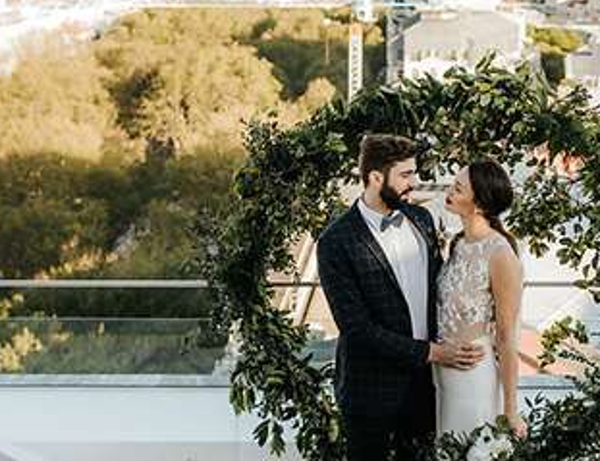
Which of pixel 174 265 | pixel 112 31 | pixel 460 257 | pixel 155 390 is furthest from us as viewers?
pixel 112 31

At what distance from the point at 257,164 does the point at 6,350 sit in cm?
177

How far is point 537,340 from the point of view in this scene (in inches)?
169

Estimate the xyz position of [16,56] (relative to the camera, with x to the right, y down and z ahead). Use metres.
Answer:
(-6.13, -3.77, 36.19)

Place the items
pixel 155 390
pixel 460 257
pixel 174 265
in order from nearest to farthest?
pixel 460 257 → pixel 155 390 → pixel 174 265

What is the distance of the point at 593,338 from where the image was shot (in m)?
3.85

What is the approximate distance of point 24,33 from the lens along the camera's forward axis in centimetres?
3630

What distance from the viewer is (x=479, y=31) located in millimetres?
32825

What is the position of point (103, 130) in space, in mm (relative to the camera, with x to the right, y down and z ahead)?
(-4080, -2088, 34572)

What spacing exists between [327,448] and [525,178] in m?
0.78

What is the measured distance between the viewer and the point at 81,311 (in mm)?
11333

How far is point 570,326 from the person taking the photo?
155 inches

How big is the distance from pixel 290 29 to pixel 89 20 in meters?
4.59

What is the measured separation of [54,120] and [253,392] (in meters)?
31.0

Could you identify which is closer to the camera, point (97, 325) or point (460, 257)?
point (460, 257)

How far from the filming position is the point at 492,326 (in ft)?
11.0

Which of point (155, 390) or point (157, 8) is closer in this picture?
point (155, 390)

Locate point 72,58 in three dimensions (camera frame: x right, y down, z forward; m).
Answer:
(-5.01, -3.79, 36.70)

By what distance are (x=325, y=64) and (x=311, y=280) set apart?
32126 mm

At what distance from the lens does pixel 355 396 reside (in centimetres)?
341

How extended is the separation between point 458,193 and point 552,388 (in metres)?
1.60

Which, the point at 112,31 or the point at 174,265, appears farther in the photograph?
the point at 112,31

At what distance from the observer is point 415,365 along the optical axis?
336 cm
